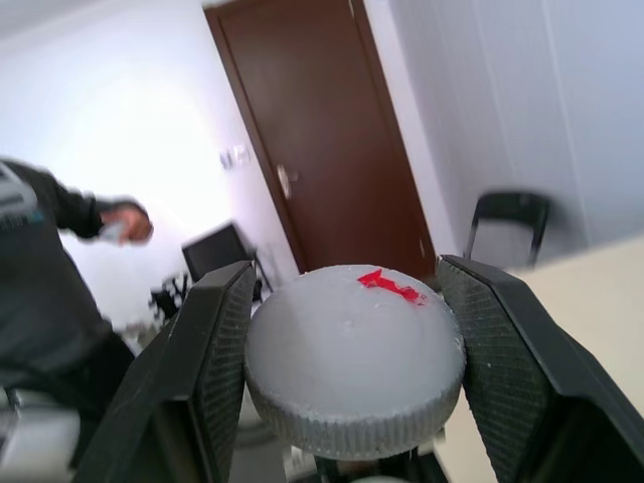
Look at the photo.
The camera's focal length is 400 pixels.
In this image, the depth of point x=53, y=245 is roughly 97.3 cm.
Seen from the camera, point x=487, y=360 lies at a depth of 7.6 cm.
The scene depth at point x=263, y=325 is 9.0 cm.
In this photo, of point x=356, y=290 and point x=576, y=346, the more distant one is point x=356, y=290.
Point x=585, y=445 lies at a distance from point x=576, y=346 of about 1.5 cm.
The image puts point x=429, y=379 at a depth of 7.5 cm.
